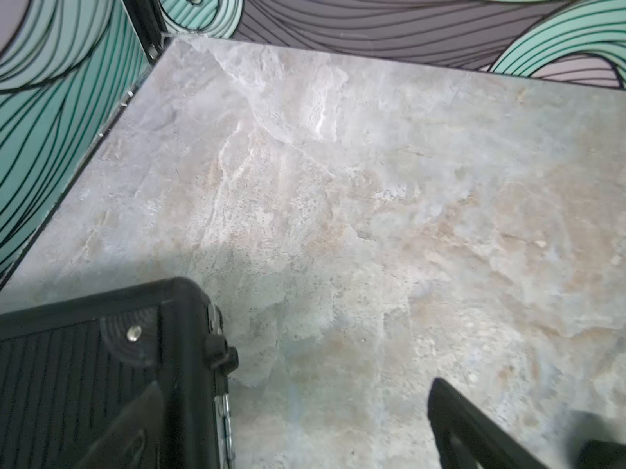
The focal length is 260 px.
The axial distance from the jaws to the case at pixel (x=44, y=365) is 2.1 centimeters.
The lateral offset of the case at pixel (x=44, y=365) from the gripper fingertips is 11.4 centimeters left.
